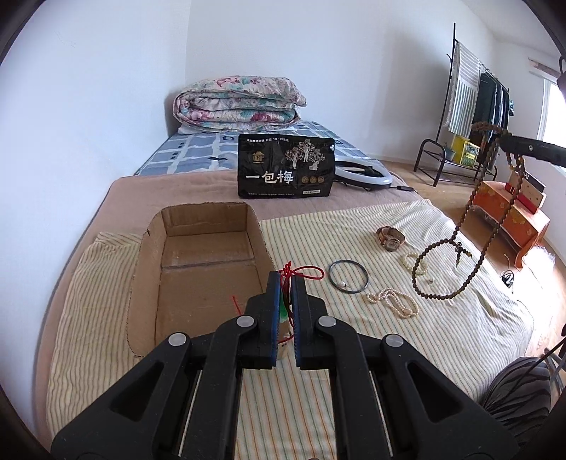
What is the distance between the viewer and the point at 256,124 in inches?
44.93

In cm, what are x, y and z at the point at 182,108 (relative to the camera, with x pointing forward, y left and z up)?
(95.3, 53.7, 60.7)

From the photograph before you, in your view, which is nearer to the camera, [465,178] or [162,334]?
[162,334]

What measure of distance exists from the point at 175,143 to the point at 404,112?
2.047 meters

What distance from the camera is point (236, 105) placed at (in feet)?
3.463

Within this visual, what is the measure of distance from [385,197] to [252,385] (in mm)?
582

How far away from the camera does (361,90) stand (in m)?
1.559

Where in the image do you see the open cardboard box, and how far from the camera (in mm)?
(149, 283), 250 mm

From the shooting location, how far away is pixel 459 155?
1627 mm

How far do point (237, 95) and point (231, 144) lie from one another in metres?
0.355

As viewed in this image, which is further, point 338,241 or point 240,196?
point 240,196

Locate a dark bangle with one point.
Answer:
(348, 280)

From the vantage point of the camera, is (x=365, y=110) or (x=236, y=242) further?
(x=365, y=110)

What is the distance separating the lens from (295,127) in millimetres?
1321

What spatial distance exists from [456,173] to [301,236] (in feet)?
8.988

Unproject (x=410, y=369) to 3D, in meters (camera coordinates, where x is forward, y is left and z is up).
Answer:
(0.053, -0.043, -0.050)

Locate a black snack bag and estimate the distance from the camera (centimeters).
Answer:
[286,171], 50.6 centimeters

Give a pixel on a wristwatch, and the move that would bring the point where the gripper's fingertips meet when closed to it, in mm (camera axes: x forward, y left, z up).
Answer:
(390, 239), offset (265, -210, 3)

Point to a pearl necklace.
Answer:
[394,301]

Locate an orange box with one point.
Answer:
(509, 219)

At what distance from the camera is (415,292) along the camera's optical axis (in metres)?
0.319

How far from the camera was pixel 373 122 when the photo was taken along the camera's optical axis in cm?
177.1

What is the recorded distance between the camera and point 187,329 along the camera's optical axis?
9.20 inches
